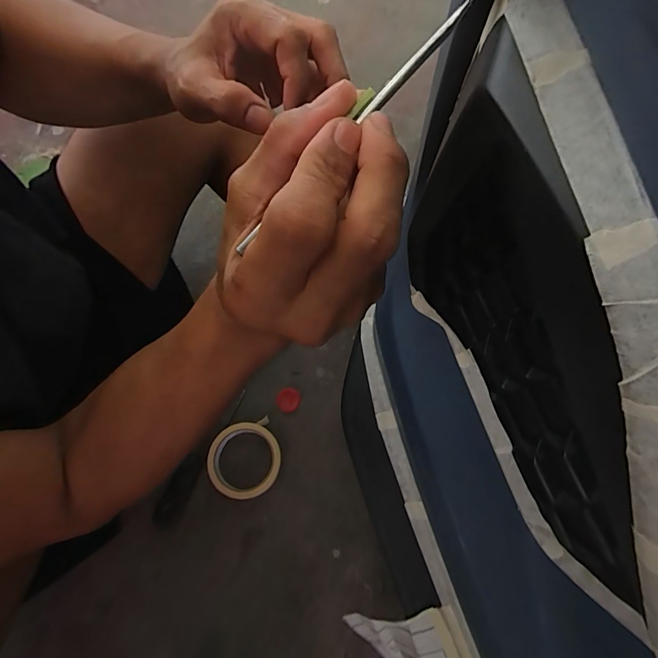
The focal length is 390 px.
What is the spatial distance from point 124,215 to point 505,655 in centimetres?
52.9

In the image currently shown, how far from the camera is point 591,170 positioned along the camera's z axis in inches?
4.47

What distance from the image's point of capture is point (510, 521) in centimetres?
28.0

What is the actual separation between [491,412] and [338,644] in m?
0.373

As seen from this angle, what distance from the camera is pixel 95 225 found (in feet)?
1.434

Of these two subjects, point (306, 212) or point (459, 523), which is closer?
point (306, 212)

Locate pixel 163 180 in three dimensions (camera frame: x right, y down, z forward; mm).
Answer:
(-185, -166, 433)

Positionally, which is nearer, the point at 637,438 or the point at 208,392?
the point at 637,438

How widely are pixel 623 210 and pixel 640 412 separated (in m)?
0.059

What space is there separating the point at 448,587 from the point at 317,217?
318 mm

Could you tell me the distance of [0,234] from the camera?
277 mm

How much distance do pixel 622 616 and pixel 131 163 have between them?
0.557m

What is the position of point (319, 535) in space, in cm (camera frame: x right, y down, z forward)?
(-1.3, 27.5, 51.5)

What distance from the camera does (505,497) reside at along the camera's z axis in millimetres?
284

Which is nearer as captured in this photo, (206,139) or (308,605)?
(206,139)

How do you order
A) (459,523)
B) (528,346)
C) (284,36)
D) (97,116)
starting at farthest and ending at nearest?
(97,116) → (459,523) → (528,346) → (284,36)

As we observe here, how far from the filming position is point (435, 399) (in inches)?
12.60

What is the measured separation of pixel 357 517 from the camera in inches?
20.25

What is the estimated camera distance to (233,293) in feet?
0.479

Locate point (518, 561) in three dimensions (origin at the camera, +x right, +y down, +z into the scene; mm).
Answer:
(133, 163, 271)

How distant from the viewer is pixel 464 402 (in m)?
0.311

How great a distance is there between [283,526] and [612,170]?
54.4cm

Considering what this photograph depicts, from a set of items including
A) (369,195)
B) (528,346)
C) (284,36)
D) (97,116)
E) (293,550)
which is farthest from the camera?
(293,550)
